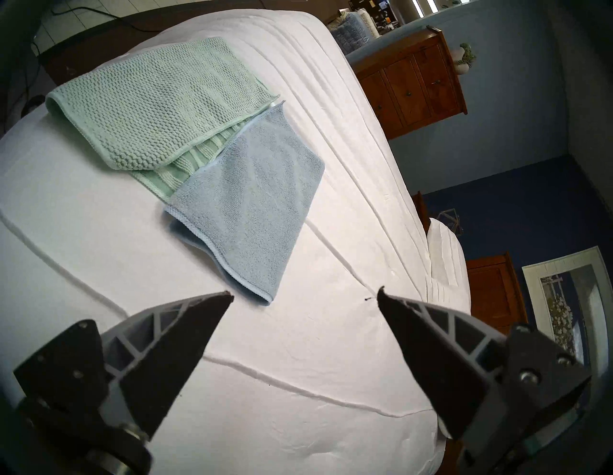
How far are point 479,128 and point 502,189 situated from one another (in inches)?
26.62

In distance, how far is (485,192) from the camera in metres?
2.227

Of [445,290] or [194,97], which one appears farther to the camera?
[445,290]

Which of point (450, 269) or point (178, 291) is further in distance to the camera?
point (450, 269)

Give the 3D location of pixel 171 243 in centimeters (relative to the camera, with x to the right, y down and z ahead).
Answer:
(-10.7, 0.9, 18.3)

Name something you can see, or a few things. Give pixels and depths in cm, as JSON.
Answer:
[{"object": "light blue towel", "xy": [252, 212], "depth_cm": 26.3}, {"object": "mint green waffle towel", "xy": [159, 109], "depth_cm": 19.8}]

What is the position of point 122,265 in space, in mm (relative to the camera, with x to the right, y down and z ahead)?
(-128, 23, 150)

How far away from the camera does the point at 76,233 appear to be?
13.1cm

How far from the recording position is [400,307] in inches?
3.67

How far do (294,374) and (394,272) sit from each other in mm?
487

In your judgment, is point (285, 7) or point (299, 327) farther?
point (285, 7)

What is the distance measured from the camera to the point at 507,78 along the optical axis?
1.658 meters

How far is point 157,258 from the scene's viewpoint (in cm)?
17.2

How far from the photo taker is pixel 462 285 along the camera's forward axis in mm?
1195

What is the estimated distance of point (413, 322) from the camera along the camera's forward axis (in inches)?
3.25

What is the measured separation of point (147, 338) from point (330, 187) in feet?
1.335

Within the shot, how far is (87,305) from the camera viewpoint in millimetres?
127

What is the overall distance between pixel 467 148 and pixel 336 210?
8.438ft
